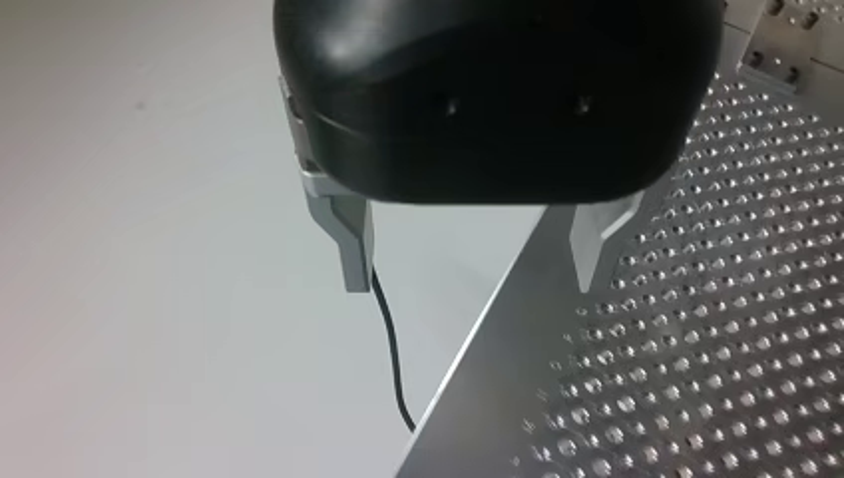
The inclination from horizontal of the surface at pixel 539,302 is 0 degrees.
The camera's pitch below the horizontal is 58 degrees.
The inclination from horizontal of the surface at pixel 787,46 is 1 degree.
